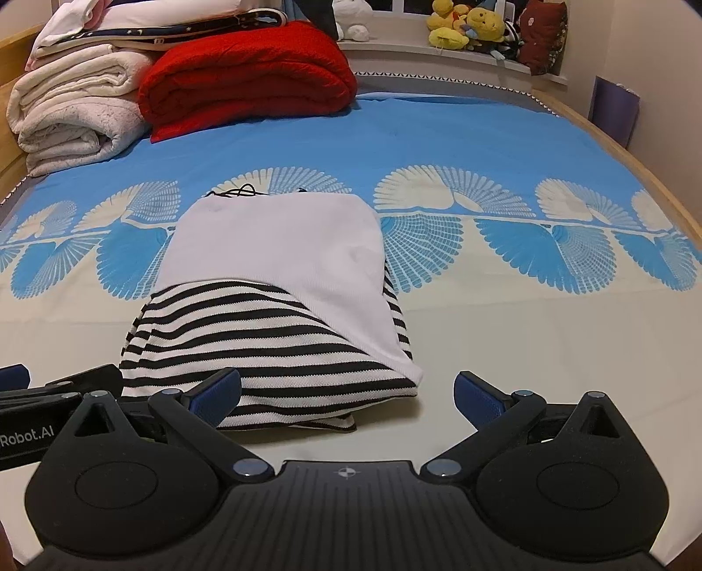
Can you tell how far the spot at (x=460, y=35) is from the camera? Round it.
The spot at (x=460, y=35) is at a depth of 39 inches.
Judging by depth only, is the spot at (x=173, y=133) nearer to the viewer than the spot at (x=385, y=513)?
no
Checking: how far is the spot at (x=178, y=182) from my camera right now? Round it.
From the viewpoint of this photo, the spot at (x=178, y=182) is 23 inches away.
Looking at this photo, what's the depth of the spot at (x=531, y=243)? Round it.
Relative to the camera, the spot at (x=531, y=243) sits at a depth of 17 inches.
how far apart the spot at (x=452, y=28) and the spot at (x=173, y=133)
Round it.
distance from the spot at (x=452, y=28) to the spot at (x=173, y=133) is roughly 47 inches
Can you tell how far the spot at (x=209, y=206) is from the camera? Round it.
The photo places the spot at (x=209, y=206) at a depth of 13 inches.
